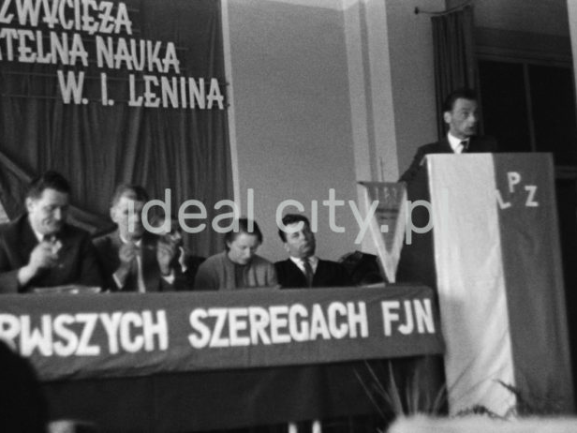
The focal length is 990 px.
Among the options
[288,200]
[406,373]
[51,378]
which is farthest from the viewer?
[288,200]

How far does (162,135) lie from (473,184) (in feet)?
10.1

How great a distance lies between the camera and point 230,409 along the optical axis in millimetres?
3473

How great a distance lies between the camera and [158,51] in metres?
6.71

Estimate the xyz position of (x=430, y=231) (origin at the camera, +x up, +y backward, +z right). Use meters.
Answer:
(-0.06, -4.04, 0.58)

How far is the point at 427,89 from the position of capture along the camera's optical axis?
7.26 meters

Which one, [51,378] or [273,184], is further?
[273,184]

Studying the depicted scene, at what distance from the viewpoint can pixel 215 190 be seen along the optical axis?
267 inches

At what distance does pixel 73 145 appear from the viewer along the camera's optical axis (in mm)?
6332

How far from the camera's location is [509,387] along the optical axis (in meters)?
3.88

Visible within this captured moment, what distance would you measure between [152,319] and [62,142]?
3.20 m

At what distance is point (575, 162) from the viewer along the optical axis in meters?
8.13

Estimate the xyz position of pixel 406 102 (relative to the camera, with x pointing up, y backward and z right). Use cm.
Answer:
(82, -717, 86)

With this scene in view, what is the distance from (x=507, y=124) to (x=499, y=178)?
12.8ft

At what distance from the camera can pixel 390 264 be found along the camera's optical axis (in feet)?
13.2

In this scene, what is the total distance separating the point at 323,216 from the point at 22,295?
4.22 metres

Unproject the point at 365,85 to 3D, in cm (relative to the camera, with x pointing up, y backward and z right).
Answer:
(97, -735, 57)

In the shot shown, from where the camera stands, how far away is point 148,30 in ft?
22.0

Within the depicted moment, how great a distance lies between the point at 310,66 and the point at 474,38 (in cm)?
126

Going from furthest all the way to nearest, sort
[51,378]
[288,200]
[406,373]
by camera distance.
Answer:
[288,200] → [406,373] → [51,378]

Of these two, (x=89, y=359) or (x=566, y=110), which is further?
(x=566, y=110)

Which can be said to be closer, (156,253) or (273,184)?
(156,253)

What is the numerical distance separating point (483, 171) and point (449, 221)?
27 cm
